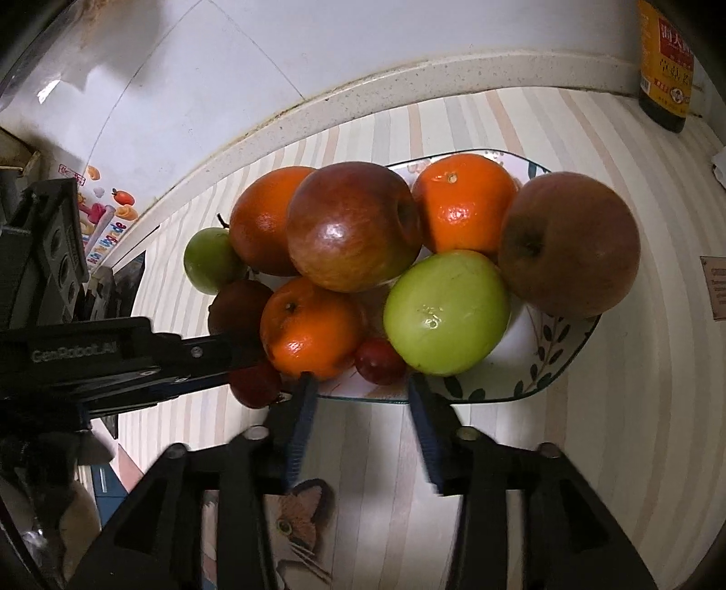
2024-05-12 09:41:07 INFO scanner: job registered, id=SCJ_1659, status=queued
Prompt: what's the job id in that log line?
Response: the job id is SCJ_1659.

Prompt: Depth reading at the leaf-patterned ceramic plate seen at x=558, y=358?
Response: about 10.4 centimeters

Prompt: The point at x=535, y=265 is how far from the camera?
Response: about 8.2 centimeters

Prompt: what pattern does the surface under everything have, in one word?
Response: striped

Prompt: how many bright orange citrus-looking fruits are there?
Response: three of them

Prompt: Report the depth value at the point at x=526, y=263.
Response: about 8.6 centimeters

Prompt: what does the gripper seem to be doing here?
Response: reaching for fruit

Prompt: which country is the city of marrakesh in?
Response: marrakesh is in morocco.

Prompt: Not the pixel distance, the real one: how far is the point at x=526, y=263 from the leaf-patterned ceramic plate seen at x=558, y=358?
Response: about 5.3 centimeters

